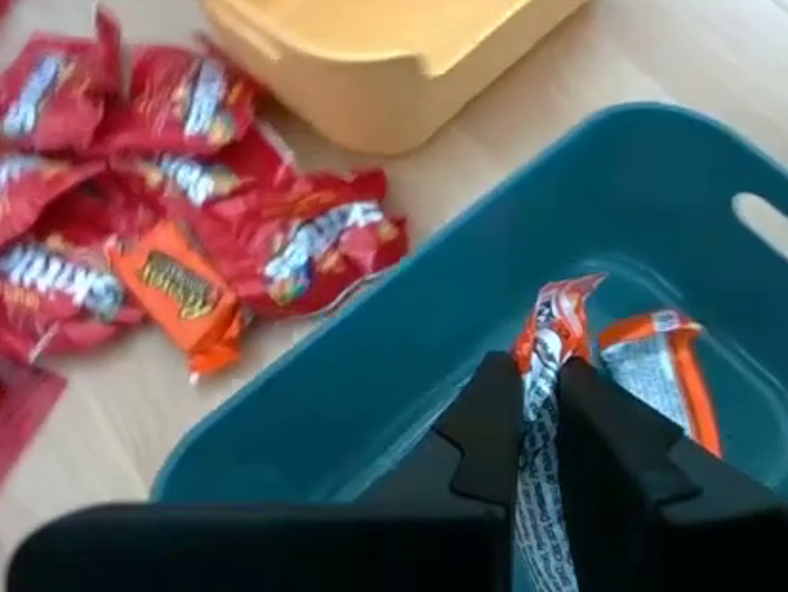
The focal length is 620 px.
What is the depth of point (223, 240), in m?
0.245
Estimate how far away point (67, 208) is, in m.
0.256
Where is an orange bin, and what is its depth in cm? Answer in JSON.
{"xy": [375, 16], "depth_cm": 32.0}
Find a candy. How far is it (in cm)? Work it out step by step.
Pixel: (177, 286)
Edge pixels: (143, 237), (230, 362)
Size in the image = sqrt((230 - 143)**2 + (362 - 237)**2) = 152 px
Real size ~ 5.9 cm
Depth = focal length * real size / size in the image = 620 * 5.9 / 152 = 24.1 cm
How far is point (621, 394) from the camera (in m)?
0.088
